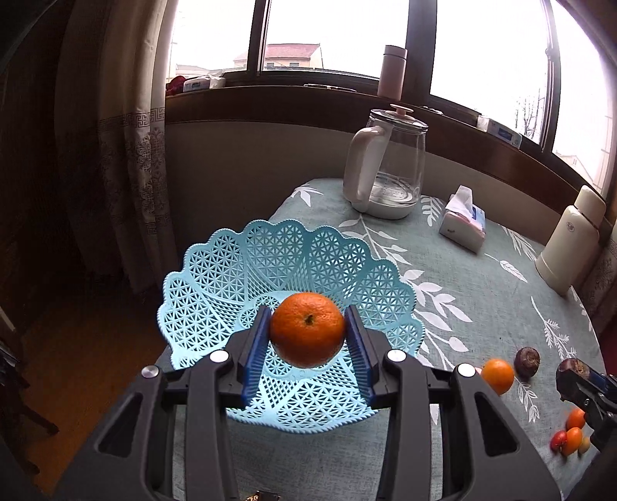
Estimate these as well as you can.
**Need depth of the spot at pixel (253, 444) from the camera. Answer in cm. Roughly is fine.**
13 centimetres.

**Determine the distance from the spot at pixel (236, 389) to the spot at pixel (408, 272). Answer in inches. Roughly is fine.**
12 inches.

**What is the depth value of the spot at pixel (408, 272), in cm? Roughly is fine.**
31 centimetres.

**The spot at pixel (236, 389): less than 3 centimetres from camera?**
No.

